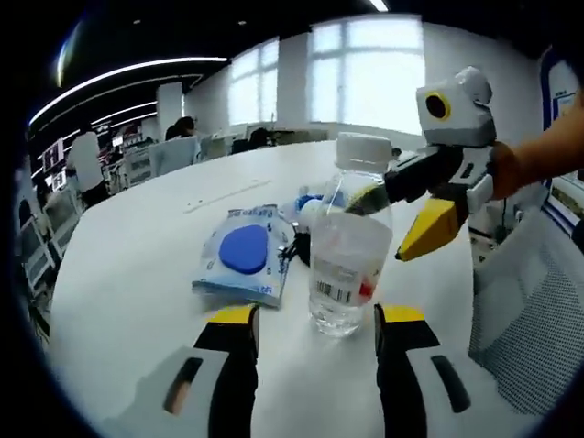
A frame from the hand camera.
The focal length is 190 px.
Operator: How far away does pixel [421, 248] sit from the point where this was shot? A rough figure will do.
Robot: 95 millimetres
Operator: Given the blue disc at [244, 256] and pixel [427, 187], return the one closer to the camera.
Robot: Pixel [427, 187]
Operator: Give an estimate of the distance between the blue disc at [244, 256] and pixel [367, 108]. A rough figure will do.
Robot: 2515 millimetres
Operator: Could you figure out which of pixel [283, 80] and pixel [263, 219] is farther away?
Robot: Pixel [283, 80]
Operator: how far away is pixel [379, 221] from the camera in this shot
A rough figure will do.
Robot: 102 millimetres
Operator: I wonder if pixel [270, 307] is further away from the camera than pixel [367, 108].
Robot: No
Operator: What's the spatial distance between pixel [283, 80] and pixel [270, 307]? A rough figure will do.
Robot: 3461 millimetres
